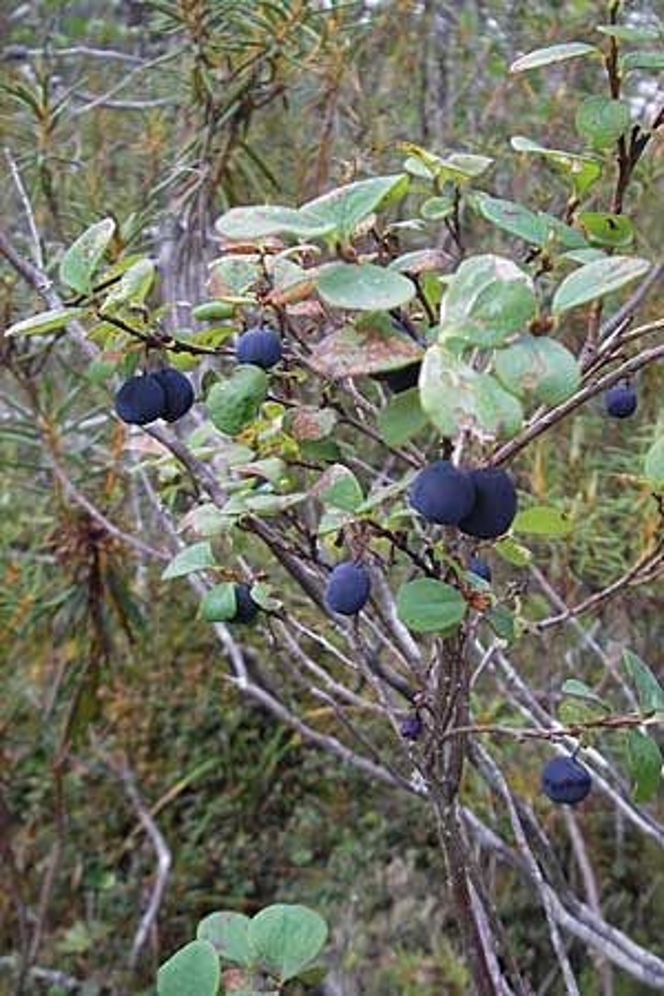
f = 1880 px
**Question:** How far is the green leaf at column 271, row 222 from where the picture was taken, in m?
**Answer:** 0.265 metres

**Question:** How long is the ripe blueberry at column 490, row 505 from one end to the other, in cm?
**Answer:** 1.0 centimetres

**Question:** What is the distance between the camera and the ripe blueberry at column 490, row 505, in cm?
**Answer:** 27.5 centimetres

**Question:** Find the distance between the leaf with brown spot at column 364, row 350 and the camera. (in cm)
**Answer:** 27.5 centimetres

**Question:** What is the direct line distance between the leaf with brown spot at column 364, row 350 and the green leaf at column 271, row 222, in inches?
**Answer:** 1.0 inches

